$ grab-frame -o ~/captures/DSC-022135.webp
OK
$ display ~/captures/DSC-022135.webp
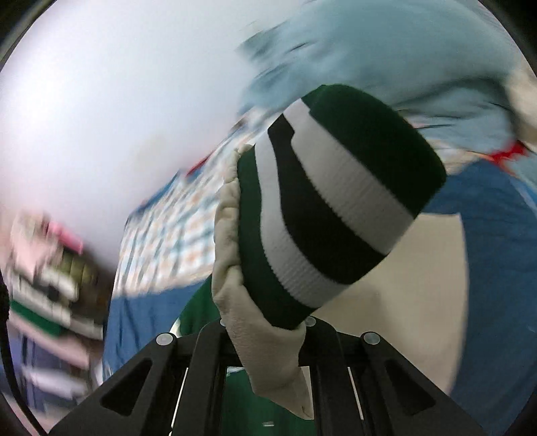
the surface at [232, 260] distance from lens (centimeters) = 6.6
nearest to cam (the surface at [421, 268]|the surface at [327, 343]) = surface at [327, 343]
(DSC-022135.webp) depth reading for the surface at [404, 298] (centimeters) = 16.2
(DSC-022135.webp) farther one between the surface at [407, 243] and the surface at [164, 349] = surface at [407, 243]
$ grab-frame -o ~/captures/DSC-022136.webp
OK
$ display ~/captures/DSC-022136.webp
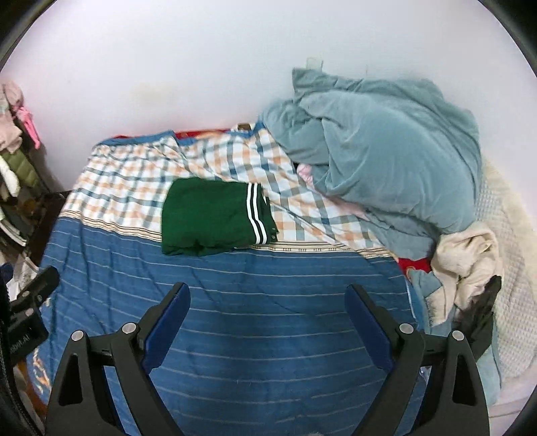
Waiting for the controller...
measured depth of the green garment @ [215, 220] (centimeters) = 60.4
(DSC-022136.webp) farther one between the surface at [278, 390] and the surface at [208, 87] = surface at [208, 87]
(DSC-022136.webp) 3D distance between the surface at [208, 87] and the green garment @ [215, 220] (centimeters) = 95.0
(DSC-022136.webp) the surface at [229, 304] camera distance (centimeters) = 46.6
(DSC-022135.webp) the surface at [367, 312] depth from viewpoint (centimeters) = 17.7
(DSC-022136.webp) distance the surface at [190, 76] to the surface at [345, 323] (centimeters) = 140.2
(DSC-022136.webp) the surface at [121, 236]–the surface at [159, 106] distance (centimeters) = 96.1
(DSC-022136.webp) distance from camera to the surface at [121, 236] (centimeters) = 55.1
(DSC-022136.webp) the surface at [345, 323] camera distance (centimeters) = 45.0
